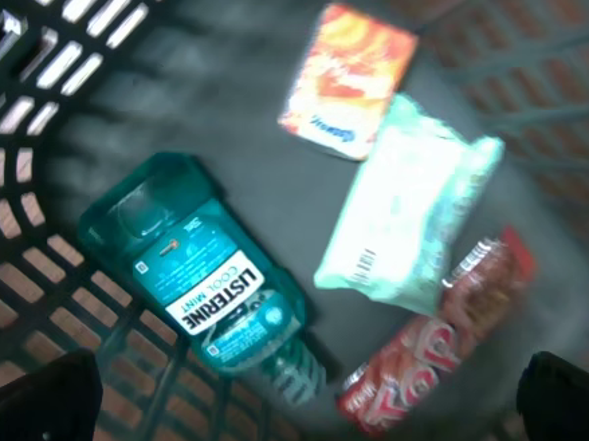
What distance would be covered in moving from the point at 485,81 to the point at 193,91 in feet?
0.536

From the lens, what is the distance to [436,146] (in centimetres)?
27.5

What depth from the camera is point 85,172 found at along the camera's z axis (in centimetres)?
26.1

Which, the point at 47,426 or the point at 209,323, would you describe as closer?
the point at 47,426

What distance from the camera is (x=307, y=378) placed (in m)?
0.279

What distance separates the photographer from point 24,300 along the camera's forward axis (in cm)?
19.9

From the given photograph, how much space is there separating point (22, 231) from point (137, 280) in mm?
63

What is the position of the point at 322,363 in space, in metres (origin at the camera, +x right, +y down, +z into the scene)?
(0.020, 0.101, 0.307)

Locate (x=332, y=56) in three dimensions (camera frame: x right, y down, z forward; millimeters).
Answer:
(22, -94, 250)

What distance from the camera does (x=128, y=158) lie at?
0.868 ft

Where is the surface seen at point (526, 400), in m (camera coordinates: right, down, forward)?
(0.050, 0.039, 0.092)

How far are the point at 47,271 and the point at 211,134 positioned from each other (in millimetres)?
116

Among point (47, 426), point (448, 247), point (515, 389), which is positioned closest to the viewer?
point (47, 426)

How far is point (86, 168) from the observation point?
0.261 m

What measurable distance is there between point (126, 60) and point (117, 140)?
1.80 inches

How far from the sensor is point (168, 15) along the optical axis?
0.810 feet

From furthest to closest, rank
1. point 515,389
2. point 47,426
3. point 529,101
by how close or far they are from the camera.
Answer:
1. point 515,389
2. point 529,101
3. point 47,426

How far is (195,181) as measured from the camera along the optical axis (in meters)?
0.250

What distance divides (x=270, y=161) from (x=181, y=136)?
5.5 centimetres

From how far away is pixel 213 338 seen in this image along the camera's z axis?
0.256 m

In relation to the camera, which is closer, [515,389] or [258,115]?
[258,115]
